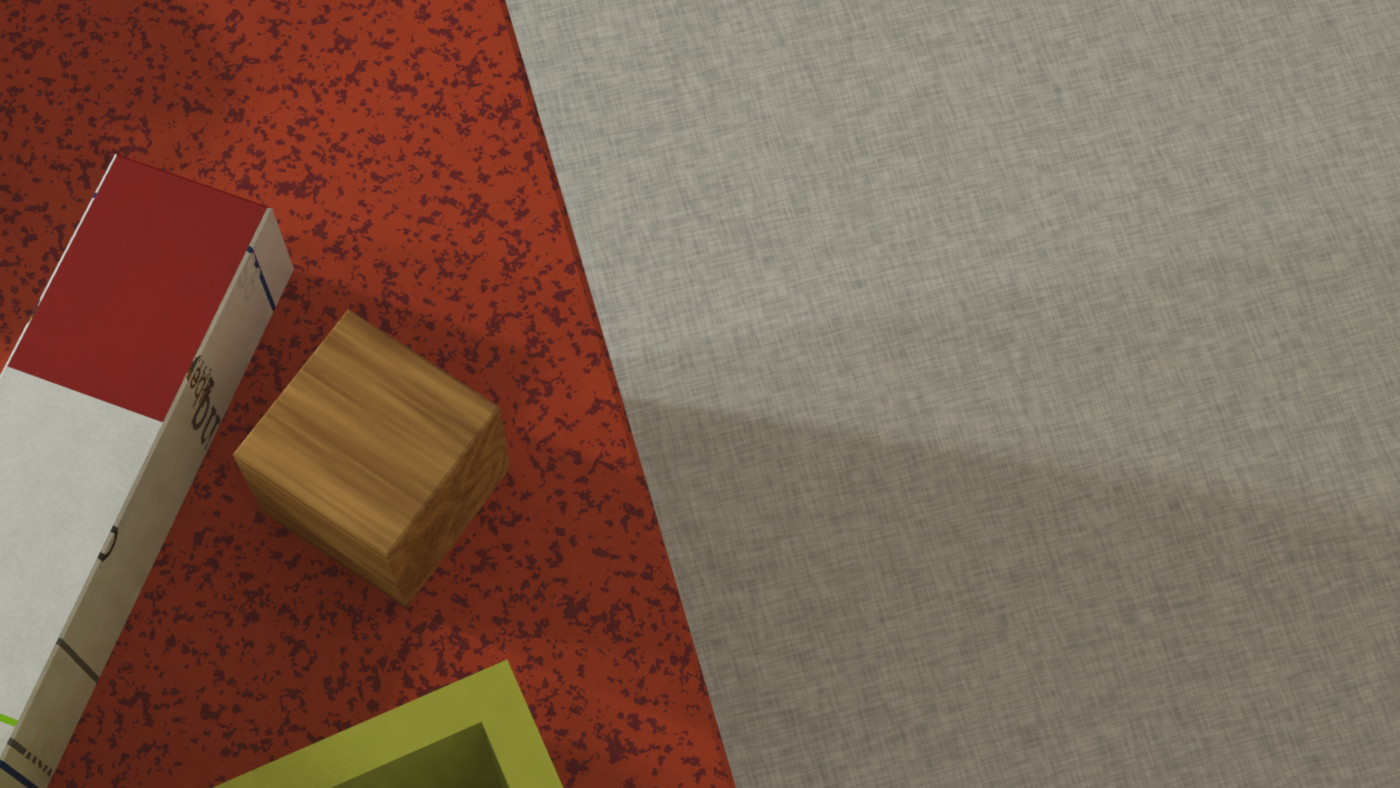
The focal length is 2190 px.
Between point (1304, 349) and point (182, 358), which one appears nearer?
point (182, 358)

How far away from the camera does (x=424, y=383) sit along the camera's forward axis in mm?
516

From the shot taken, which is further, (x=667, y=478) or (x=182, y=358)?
(x=667, y=478)

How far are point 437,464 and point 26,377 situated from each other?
10.2cm

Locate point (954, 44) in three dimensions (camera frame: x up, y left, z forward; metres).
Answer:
(0.260, -0.189, 1.629)

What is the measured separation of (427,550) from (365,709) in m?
0.042

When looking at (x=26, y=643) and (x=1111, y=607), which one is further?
(x=1111, y=607)

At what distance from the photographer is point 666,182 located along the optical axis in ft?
5.190

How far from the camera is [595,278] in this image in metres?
1.553

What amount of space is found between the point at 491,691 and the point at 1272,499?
113.5 centimetres

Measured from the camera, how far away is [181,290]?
0.530m

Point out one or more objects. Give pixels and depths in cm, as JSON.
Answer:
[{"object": "block", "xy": [376, 457], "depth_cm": 50.9}]

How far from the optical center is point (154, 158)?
0.585 m

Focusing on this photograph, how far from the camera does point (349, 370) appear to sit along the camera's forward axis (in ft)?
1.696

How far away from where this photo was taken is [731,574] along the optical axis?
4.847 ft

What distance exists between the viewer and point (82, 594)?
503mm

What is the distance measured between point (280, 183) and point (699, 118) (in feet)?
3.393

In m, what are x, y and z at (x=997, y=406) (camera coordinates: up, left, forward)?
(-0.009, -0.207, 1.526)
